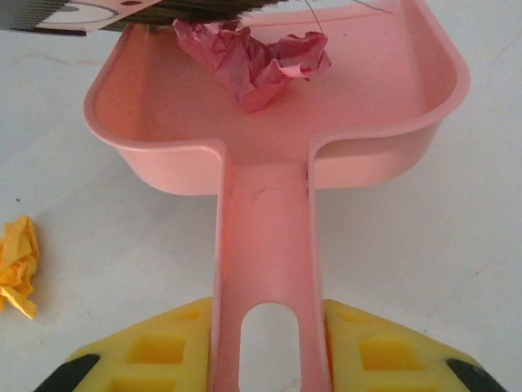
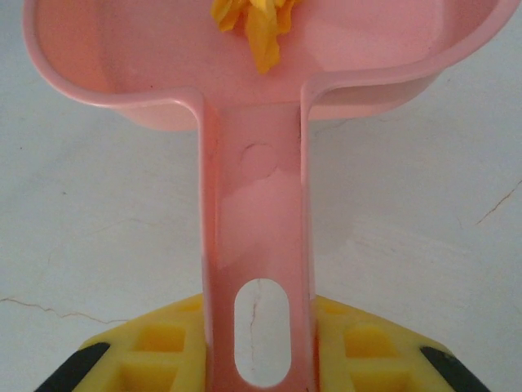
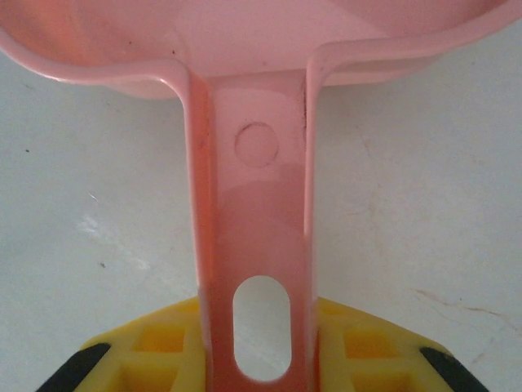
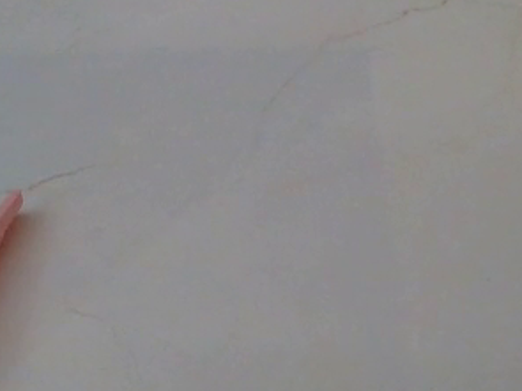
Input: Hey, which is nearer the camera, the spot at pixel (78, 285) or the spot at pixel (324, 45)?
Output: the spot at pixel (78, 285)
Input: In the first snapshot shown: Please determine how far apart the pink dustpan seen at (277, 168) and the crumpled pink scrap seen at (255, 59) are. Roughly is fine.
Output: 75 millimetres
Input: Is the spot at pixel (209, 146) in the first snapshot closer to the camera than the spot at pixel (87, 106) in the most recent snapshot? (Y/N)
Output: Y
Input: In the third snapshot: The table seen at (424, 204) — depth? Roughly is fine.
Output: 127 millimetres
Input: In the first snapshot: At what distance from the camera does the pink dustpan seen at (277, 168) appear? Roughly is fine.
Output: 105 millimetres
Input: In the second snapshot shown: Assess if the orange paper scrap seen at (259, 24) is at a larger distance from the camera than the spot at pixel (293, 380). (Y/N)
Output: Y
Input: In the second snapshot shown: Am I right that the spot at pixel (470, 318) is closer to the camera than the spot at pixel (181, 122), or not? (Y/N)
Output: N
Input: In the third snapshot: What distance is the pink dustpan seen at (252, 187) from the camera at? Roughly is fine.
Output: 72 millimetres
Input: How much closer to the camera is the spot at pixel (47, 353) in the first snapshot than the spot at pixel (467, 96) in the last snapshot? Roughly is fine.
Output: 59 millimetres
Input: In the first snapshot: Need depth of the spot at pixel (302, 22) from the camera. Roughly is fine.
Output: 182 millimetres
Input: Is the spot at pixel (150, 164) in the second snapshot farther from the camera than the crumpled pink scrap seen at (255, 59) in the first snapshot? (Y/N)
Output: Y
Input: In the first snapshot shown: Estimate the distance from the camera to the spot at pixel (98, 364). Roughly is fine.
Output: 64 millimetres
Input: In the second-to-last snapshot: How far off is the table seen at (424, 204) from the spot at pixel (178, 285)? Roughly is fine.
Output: 106 millimetres
